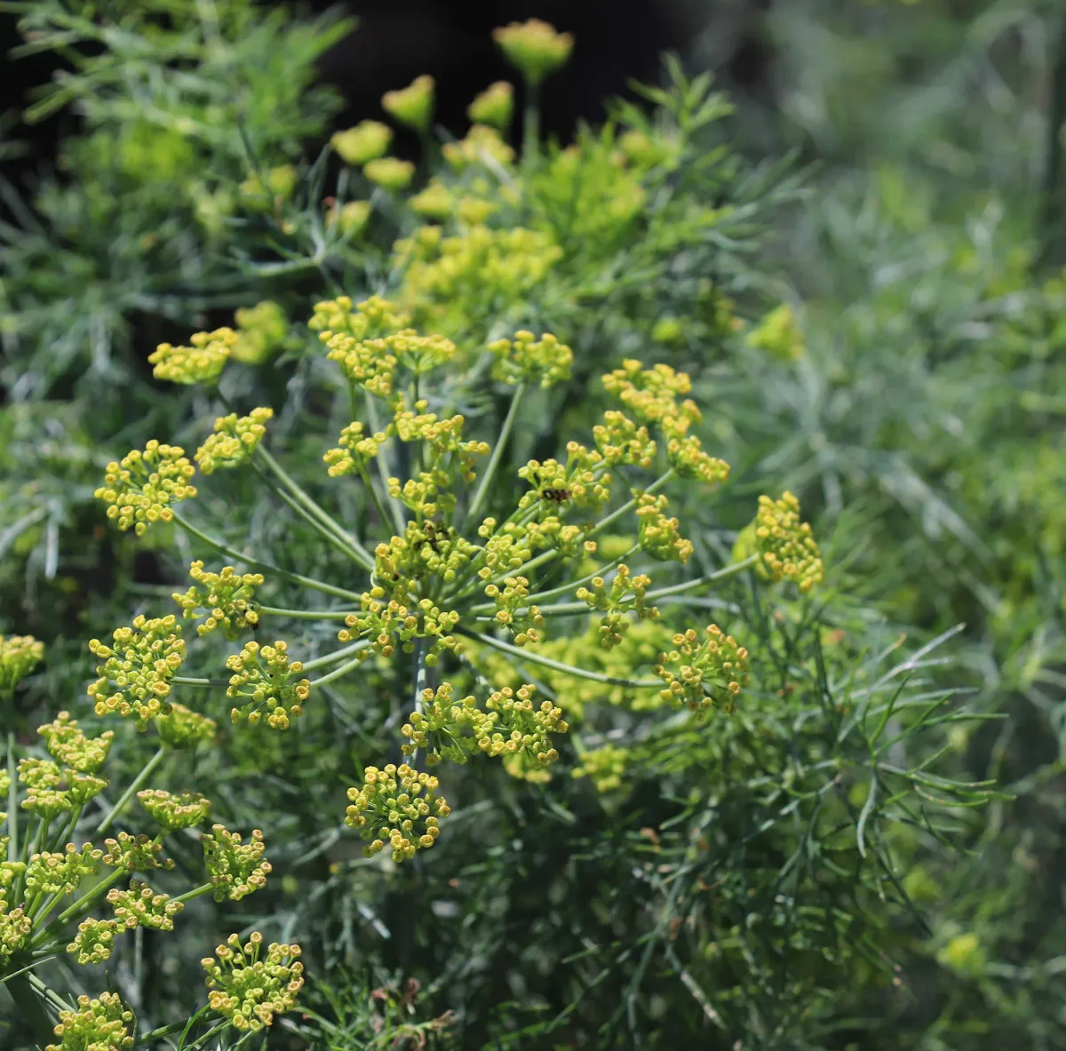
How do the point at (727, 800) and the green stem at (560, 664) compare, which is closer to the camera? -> The green stem at (560, 664).
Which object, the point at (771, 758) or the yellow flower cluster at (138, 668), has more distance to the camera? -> The point at (771, 758).
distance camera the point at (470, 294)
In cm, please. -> 41.8 cm.
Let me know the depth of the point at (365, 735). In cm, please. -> 39.3 cm.
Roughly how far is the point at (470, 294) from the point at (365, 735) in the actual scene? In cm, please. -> 10.8 cm.
